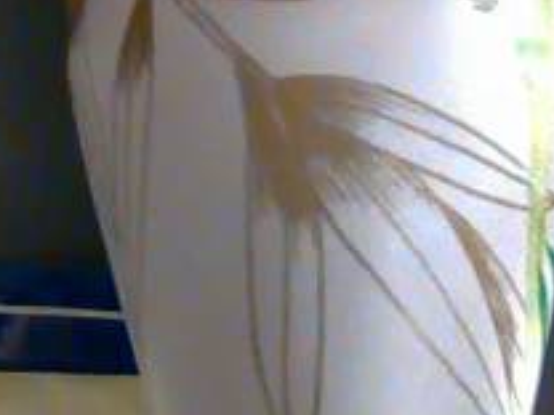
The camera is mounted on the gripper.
Taking point (446, 243) as the closer one, how much farther is point (107, 328), in cm? A rough figure will do.

About 3 cm.

I wonder if point (3, 405) is further away from the camera than point (203, 187).

yes

Which is closer to the camera if you compare point (25, 368) and point (257, 198)?

Point (257, 198) is in front.

Where along the depth axis is point (257, 176), counting from the camera, in cm? A rough figure will do.

Approximately 7 cm.

how far point (25, 368) from point (203, 187)
Answer in cm. A rough figure will do.

I get 4 cm.

